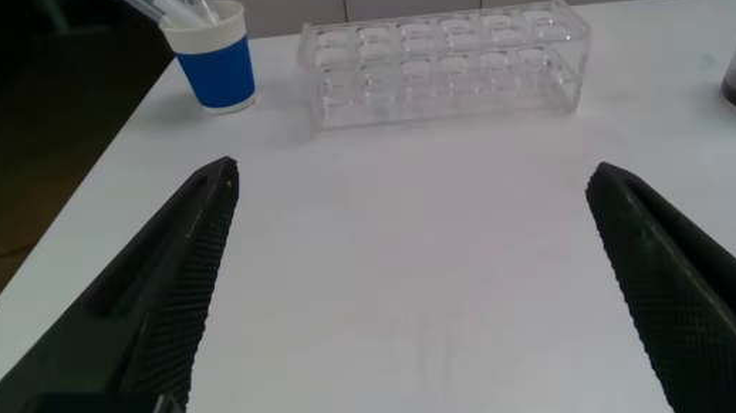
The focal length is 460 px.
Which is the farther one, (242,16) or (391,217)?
(242,16)

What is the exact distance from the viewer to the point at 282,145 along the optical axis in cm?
41.0

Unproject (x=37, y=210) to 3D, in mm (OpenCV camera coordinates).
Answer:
(-1212, 15, 1679)

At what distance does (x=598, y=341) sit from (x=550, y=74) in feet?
0.783

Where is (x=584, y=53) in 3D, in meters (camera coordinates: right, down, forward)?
(0.177, -0.125, 0.369)

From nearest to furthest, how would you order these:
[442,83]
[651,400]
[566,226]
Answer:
1. [651,400]
2. [566,226]
3. [442,83]

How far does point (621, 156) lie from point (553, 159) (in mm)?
52

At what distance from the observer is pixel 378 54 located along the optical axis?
377 mm

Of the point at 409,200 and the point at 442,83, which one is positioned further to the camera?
the point at 442,83

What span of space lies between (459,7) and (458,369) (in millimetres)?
1302

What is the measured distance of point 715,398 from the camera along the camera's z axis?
0.241 feet

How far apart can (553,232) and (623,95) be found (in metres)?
0.198

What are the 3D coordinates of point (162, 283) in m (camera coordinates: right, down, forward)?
(-0.035, 0.013, 0.079)

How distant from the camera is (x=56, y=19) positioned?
301.5cm

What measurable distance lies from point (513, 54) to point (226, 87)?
10.53 inches

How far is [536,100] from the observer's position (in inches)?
16.07

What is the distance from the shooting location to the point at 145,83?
235.2 cm

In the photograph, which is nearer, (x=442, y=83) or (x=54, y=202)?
(x=442, y=83)

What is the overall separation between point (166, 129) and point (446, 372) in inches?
14.16

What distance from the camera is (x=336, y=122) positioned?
0.416m

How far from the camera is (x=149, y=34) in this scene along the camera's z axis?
2.815 meters

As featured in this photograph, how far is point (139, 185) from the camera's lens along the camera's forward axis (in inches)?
15.34

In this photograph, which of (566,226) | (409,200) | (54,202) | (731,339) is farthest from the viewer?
(54,202)
